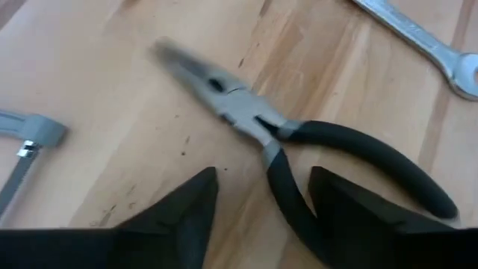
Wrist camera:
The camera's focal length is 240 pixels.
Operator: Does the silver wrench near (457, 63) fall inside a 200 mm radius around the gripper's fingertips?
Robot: Yes.
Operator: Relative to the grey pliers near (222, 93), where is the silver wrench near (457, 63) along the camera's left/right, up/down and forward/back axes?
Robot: 116 mm right / 17 mm up / 13 mm forward.
